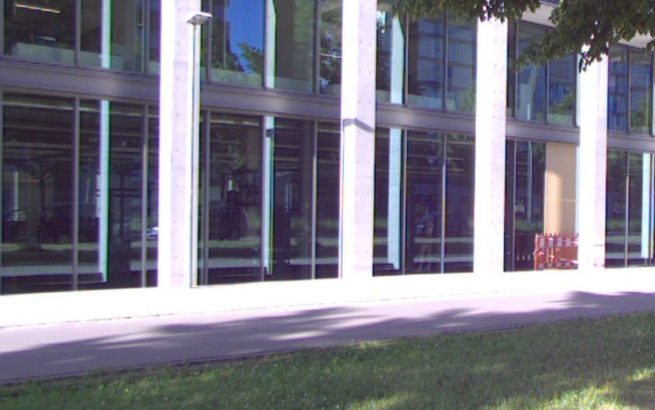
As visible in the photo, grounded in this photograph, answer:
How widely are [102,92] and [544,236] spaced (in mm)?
11860

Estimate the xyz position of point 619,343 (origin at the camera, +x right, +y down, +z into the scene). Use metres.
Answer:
(3.29, 1.50, 8.62)

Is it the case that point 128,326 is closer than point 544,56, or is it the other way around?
point 544,56

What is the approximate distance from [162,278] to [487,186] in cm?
769

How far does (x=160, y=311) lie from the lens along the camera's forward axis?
454 inches

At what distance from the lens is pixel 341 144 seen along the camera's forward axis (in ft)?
55.1

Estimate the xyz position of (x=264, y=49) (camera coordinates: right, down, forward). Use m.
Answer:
(-1.25, -3.20, 17.60)

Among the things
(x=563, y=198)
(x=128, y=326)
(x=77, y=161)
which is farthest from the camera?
(x=563, y=198)

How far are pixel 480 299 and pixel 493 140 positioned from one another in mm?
6250

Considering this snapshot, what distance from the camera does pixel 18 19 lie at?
2734cm

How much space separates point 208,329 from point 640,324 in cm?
548

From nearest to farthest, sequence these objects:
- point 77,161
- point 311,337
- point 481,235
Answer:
point 311,337 < point 77,161 < point 481,235

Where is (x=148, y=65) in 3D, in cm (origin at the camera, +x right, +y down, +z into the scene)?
(-339, -261, 1648)

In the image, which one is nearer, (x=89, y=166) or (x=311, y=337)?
(x=311, y=337)

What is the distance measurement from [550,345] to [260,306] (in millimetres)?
4825

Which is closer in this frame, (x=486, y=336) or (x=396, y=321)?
(x=486, y=336)

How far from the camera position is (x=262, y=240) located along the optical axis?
1760 centimetres

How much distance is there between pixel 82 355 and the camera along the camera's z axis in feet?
28.1

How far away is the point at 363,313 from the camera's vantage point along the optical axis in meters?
11.4

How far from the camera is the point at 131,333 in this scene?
977 cm

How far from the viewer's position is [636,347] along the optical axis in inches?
326

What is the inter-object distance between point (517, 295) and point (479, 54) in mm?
7134

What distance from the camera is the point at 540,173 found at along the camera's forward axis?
22114mm
